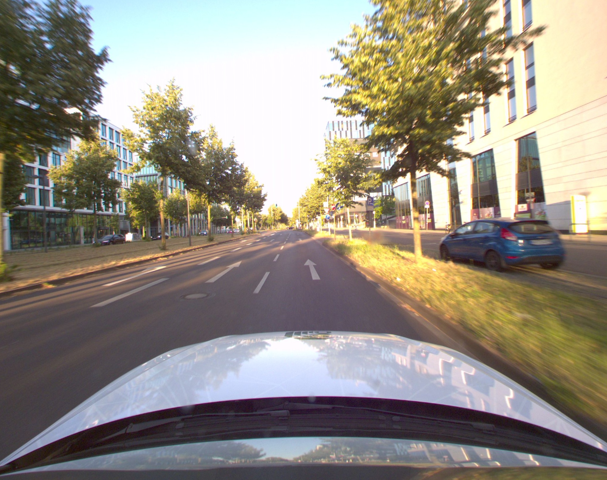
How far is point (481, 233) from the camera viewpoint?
26.7 feet

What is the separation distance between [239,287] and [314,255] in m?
7.97

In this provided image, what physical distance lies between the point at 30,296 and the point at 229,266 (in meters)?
5.64

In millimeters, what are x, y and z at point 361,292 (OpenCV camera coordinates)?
(1288, 1159, 6513)

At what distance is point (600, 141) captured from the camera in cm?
1495

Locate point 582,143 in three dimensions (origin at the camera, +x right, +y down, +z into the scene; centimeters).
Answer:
(1580, -541, 1589)

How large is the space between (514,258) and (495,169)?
66.2ft

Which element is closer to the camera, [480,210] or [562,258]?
[562,258]

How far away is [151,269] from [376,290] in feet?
29.2

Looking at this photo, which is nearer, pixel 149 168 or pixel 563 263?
pixel 563 263

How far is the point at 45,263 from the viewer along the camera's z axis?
1507 centimetres

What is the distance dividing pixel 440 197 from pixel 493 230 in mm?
26792

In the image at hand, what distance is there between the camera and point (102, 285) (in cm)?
819

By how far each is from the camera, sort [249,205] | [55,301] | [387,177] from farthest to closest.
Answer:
[249,205] > [387,177] > [55,301]

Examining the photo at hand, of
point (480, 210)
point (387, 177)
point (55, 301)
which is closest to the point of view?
point (55, 301)

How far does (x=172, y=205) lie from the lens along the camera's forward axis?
45204mm

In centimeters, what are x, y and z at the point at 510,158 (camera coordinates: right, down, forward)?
(1565, -609, 2132)

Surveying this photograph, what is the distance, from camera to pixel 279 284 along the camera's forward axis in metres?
7.63

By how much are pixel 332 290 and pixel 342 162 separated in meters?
13.2

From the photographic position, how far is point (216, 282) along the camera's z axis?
26.2 ft

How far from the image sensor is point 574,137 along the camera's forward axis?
16322 mm

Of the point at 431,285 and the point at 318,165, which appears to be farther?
the point at 318,165

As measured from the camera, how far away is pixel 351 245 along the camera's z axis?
15.3 metres
